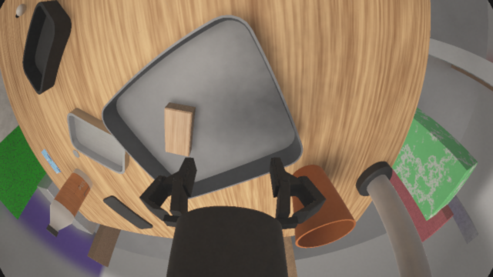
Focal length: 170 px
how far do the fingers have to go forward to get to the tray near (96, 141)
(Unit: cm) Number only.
7.5
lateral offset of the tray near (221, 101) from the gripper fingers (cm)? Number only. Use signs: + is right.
-1.5
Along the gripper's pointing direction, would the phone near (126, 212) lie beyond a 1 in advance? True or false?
True.
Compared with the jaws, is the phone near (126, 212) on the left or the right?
left
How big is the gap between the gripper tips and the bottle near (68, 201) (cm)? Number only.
39.4
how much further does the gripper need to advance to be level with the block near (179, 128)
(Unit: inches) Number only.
2.3
